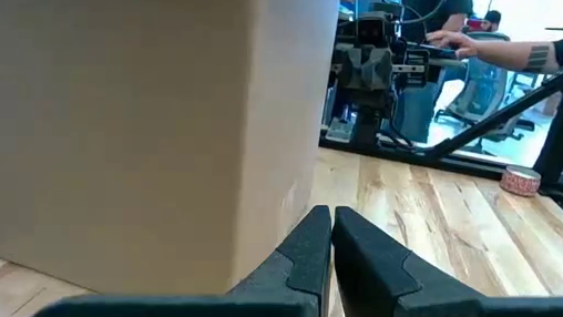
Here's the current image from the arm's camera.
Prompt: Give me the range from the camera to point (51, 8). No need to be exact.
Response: 21 cm

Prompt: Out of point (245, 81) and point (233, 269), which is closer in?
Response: Point (245, 81)

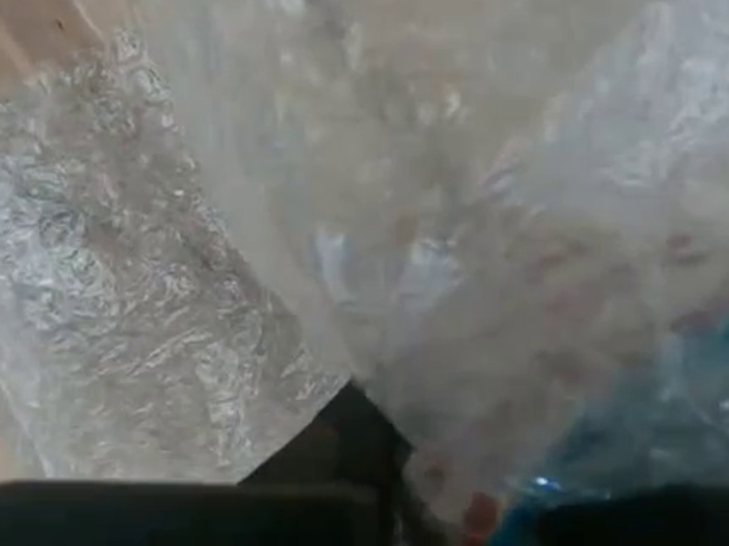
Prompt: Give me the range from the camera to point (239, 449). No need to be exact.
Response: 16 cm

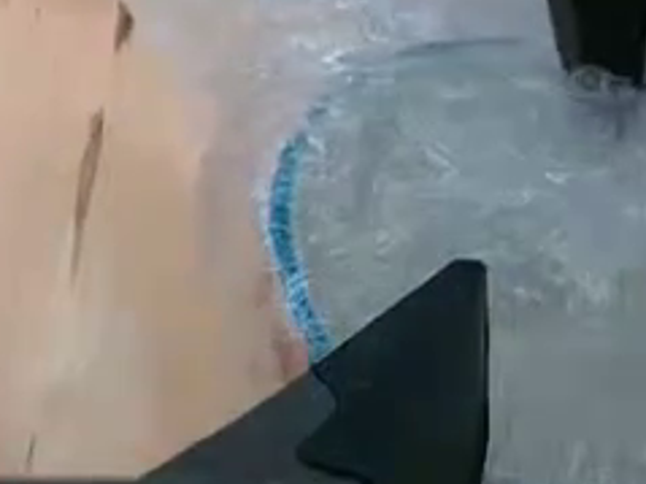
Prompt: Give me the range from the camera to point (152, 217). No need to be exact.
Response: 23 cm

